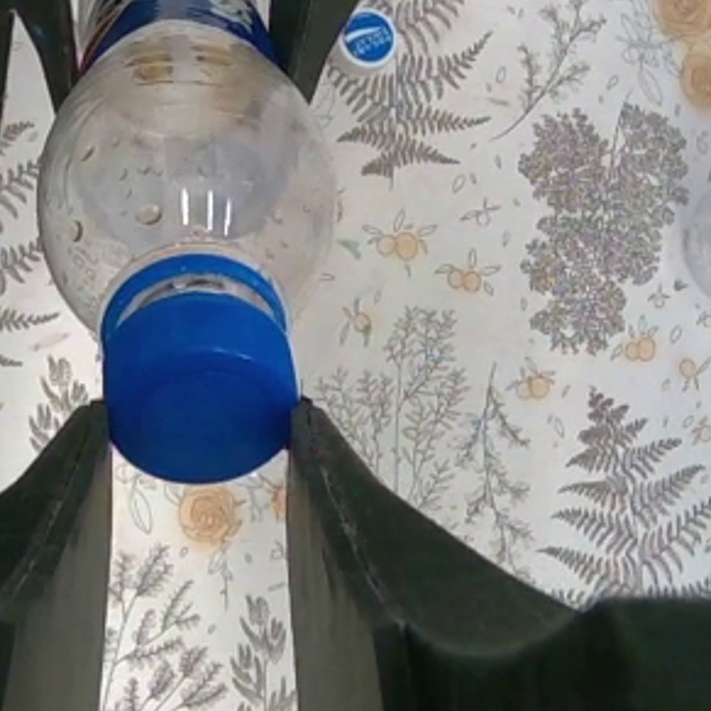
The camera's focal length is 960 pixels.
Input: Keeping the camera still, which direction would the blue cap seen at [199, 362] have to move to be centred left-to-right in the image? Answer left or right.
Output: right
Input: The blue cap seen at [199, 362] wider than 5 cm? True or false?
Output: false
